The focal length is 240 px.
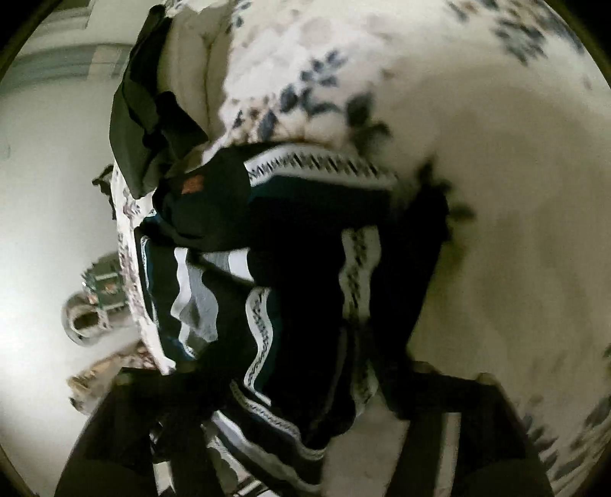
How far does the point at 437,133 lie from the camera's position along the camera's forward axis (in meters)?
0.096

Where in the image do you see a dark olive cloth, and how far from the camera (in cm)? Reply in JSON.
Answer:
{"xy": [134, 126], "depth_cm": 16.5}

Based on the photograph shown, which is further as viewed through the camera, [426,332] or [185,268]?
[185,268]

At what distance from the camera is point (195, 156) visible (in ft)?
0.792

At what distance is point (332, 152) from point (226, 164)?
114 millimetres

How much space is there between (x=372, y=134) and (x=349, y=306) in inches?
4.04

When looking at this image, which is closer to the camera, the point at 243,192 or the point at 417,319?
the point at 417,319

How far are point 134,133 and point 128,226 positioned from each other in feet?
1.658

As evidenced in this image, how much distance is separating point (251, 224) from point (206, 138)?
12.4cm

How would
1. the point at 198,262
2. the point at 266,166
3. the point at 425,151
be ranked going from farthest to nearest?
the point at 198,262
the point at 266,166
the point at 425,151

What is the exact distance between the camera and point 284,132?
158 millimetres

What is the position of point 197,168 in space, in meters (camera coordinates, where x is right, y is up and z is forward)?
(-0.128, 0.103, 0.238)

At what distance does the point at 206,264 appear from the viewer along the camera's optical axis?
23.4cm

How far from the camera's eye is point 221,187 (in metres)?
0.205

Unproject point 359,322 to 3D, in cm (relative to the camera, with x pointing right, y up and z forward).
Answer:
(3.1, -3.8, 13.1)

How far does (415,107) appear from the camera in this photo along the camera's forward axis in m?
0.099

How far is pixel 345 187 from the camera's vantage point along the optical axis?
128 millimetres

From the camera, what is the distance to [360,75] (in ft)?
0.367
